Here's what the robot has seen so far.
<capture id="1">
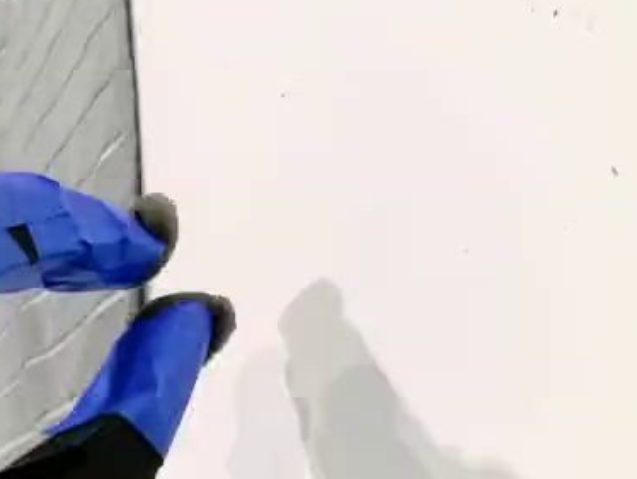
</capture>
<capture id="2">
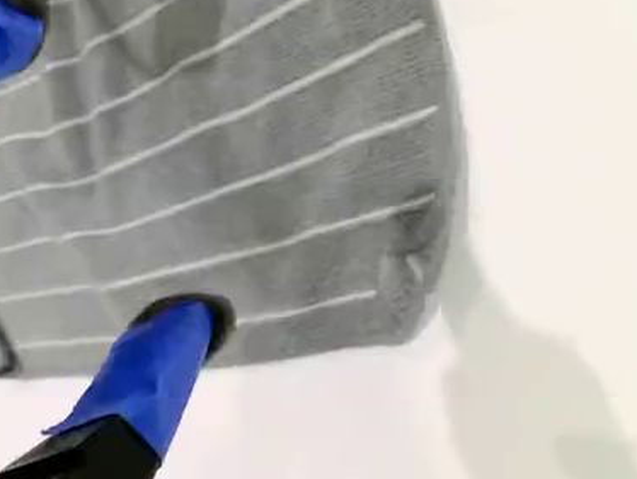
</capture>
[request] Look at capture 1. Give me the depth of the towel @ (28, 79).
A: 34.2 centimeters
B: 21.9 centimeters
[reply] A
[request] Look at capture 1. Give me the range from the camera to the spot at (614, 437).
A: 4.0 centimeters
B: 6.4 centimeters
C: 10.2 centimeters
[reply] C
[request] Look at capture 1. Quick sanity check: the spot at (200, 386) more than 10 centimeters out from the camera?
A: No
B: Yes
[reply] B
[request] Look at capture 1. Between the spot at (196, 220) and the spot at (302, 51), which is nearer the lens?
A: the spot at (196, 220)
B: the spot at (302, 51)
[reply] B
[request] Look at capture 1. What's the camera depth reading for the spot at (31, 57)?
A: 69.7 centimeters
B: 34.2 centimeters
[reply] B
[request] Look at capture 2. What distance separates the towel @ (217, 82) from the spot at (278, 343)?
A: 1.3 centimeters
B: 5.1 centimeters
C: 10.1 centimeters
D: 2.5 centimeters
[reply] C
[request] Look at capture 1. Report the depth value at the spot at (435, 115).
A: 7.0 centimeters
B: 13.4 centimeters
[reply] B
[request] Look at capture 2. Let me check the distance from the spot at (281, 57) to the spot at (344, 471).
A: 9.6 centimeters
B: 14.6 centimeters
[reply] B
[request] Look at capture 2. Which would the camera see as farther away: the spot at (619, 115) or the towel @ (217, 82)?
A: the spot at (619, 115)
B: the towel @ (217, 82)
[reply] B
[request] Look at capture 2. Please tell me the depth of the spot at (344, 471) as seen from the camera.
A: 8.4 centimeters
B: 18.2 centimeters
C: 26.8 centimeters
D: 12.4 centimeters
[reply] C
